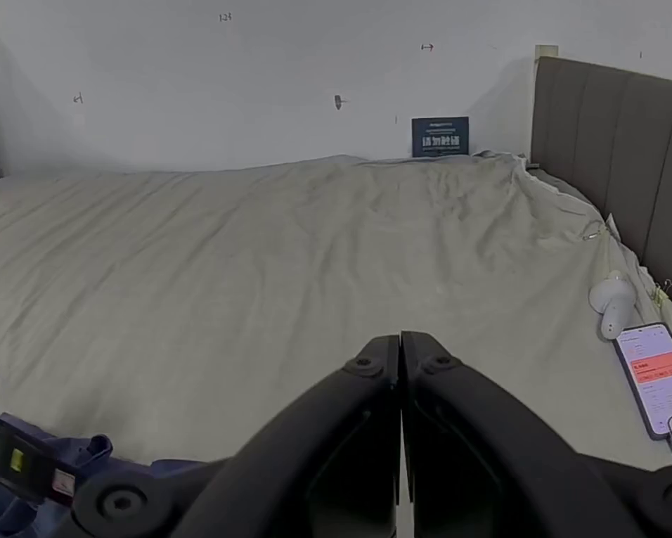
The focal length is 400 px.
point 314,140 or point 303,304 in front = point 303,304
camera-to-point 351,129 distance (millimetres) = 1155
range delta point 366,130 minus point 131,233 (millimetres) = 324
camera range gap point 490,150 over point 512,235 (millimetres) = 482
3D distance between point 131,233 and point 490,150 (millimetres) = 1031
